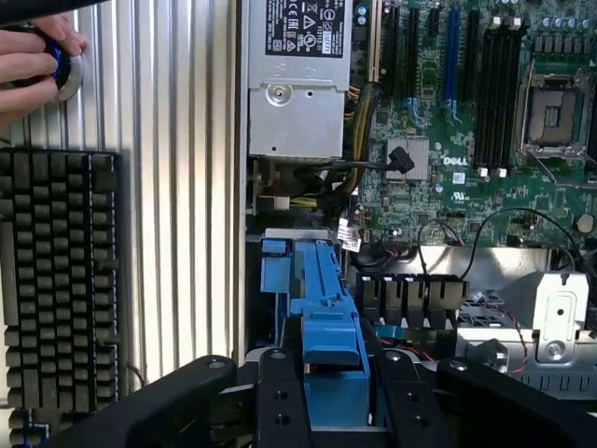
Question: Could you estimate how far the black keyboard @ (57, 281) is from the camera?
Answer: 392 millimetres

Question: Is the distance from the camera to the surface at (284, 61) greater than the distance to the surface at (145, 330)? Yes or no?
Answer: no

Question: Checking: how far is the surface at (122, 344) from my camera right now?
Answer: 433 millimetres

